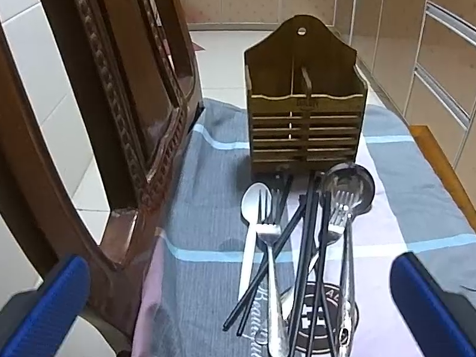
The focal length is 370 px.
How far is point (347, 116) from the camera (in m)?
0.421
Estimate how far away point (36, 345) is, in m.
0.071
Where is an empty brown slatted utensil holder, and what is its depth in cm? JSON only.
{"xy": [304, 111], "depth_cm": 41.8}
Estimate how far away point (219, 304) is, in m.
0.329
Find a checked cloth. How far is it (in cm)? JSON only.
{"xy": [394, 344], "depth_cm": 27.3}
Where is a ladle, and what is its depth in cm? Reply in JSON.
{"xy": [351, 182], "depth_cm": 41.8}
